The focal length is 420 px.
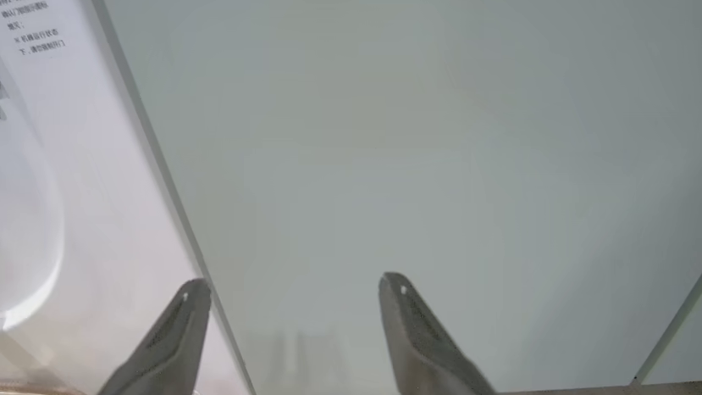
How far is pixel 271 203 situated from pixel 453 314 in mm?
200

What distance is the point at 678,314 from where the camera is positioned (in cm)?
40.2

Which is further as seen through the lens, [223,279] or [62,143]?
[223,279]

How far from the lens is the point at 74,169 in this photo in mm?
263

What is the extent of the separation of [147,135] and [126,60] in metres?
0.047

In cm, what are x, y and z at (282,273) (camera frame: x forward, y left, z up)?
(33.2, 5.6, -6.2)

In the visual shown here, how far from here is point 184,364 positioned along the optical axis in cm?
7.5

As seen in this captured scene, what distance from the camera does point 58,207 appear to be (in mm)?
282

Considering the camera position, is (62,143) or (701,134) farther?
(701,134)

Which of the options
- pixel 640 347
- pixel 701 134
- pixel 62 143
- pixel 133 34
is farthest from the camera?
pixel 640 347

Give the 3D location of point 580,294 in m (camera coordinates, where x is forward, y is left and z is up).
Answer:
(0.376, -0.198, -0.085)

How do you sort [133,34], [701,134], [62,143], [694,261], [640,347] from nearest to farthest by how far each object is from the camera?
[133,34] → [62,143] → [701,134] → [694,261] → [640,347]

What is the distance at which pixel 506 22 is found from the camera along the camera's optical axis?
0.781 ft

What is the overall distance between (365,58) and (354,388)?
1.151 ft

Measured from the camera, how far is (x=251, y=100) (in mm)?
248

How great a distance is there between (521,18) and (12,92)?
310mm

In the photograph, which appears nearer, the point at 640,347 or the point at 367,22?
the point at 367,22

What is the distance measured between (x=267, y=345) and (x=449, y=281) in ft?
0.595

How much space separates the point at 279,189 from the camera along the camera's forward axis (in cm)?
28.6

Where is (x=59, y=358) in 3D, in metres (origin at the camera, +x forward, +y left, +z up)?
(0.384, 0.306, -0.169)

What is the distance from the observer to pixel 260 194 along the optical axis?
0.939 ft

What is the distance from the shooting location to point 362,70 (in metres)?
0.245

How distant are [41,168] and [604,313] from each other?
0.488m
